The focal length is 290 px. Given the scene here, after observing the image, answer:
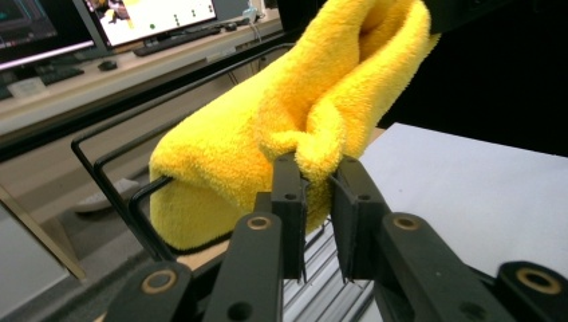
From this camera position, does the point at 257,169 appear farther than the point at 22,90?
No

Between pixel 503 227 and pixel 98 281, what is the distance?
1462mm

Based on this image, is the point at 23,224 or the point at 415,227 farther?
the point at 23,224

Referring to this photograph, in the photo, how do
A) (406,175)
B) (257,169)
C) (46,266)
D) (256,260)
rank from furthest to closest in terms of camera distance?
(46,266) > (406,175) > (257,169) > (256,260)

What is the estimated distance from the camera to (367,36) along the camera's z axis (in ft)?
0.412

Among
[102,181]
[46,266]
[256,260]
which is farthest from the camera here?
[46,266]

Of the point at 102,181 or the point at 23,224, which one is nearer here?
the point at 102,181

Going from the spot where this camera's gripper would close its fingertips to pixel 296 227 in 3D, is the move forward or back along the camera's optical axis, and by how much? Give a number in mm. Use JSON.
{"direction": "back", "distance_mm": 36}

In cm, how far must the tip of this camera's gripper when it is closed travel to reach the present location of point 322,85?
3.8

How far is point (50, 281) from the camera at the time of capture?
1.183 meters

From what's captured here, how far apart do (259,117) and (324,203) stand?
4.1 centimetres

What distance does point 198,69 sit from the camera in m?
1.032

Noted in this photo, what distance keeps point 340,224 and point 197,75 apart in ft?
3.463

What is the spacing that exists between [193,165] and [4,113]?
1240mm

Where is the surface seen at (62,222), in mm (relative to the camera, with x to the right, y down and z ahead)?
(-1269, 347, 1647)

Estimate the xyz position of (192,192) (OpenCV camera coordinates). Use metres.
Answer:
(-0.042, 0.014, 0.131)

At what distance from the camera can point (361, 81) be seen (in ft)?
0.372

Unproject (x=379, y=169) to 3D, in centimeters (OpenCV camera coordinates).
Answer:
(17.0, 1.5, 51.9)

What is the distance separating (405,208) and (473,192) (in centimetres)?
10.6

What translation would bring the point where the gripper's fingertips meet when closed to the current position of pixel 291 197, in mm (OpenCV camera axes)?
(-8, 3, -34)

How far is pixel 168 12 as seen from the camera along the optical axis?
151.1 centimetres

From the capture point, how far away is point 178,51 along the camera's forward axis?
1292mm

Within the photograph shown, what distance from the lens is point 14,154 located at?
2.454 ft

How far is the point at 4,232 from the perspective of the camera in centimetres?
103.1

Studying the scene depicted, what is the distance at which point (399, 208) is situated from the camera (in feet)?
1.420

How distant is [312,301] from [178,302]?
0.326 meters

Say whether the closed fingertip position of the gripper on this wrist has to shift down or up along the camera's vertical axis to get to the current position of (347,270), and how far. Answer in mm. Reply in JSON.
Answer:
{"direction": "down", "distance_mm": 22}
